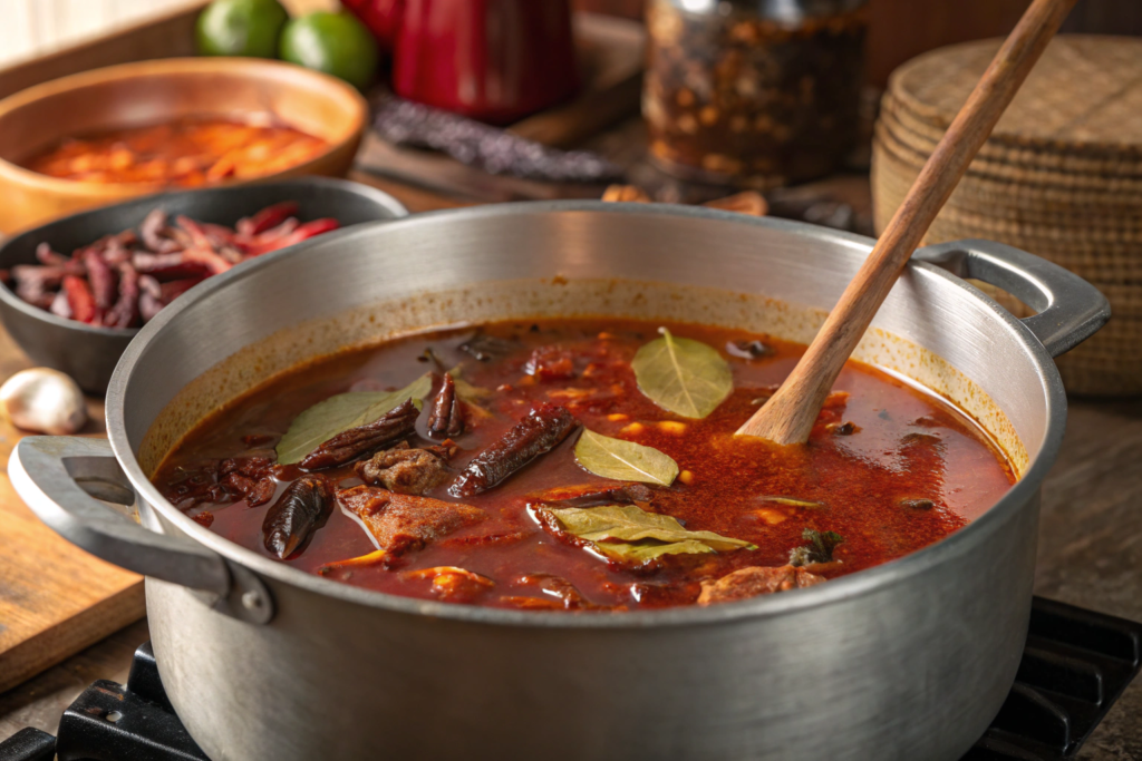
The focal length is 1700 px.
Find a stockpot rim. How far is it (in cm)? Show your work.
Pixel: (606, 618)
Opposite edges: (112, 433), (1051, 461)
Apparent span = √((1051 - 112)² + (461 - 433)²) = 939 px
True span ≈ 24.7 cm
Distance = focal length × true span / apparent span = 1700 × 24.7 / 939 = 44.7 cm
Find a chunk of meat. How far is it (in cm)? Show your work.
Pixel: (405, 517)
Opposite edges: (341, 510), (485, 517)
Apparent span = √((485 - 341)² + (517 - 510)²) = 144 px
True span ≈ 4.6 cm
Distance = focal length × true span / apparent span = 1700 × 4.6 / 144 = 54.3 cm
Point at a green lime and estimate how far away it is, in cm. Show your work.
Pixel: (332, 47)
Opposite edges: (282, 30), (377, 61)
Apparent span = √((377 - 282)² + (61 - 30)²) = 100 px
True span ≈ 6.0 cm
Distance = focal length × true span / apparent span = 1700 × 6.0 / 100 = 102.0 cm
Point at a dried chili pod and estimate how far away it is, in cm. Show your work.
Pixel: (515, 449)
Opposite edges: (451, 494), (569, 412)
Apparent span = √((569 - 451)² + (494 - 412)²) = 144 px
True span ≈ 4.9 cm
Distance = focal length × true span / apparent span = 1700 × 4.9 / 144 = 57.8 cm
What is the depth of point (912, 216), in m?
0.578
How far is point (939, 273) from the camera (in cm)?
59.1
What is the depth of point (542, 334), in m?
0.672
